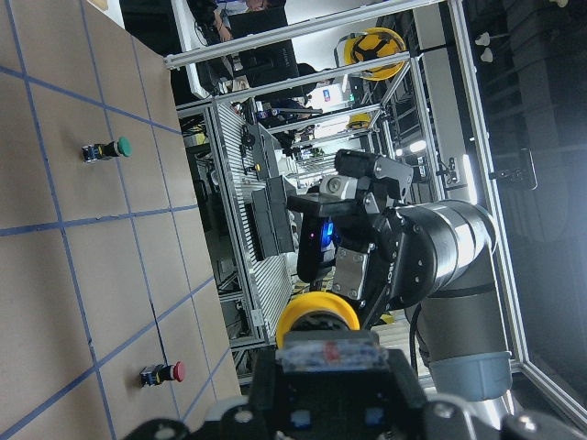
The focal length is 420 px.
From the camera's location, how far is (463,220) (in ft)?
1.26

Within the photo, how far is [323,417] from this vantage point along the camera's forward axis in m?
0.13

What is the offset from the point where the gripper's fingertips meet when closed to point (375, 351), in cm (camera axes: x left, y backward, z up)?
(-1.3, 2.5, 1.6)

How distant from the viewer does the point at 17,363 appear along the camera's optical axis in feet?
1.78

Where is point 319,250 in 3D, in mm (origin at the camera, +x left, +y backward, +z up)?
(-14, -275, -20)

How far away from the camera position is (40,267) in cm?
61.8

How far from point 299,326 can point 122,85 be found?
99.4 cm

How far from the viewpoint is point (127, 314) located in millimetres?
826

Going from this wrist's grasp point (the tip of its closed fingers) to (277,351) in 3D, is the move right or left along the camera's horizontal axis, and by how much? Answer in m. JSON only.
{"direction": "left", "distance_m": 0.018}

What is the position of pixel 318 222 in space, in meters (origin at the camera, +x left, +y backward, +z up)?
(-0.013, -0.263, -0.002)

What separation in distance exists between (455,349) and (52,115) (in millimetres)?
712

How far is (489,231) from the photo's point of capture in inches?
17.44

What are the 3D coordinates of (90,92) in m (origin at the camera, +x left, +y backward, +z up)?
(0.418, -0.855, 0.257)

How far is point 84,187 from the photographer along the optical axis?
2.529 ft

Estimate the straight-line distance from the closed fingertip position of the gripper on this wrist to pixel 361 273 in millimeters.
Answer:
95

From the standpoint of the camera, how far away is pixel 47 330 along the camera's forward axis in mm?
605

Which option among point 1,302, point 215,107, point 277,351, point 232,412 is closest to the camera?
point 232,412

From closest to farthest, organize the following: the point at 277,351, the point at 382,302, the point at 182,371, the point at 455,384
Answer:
1. the point at 277,351
2. the point at 382,302
3. the point at 455,384
4. the point at 182,371

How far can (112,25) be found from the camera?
101.6 cm

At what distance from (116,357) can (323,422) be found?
2.435ft

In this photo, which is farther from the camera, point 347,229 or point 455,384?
point 455,384

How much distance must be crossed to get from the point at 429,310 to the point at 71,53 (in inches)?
31.65

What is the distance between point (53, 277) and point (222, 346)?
0.78 m

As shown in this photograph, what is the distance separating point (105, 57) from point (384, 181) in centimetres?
91.2

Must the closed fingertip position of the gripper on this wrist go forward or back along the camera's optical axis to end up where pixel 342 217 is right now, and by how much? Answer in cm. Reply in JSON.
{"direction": "forward", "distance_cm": 8.1}

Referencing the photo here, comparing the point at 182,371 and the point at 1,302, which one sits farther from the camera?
the point at 182,371
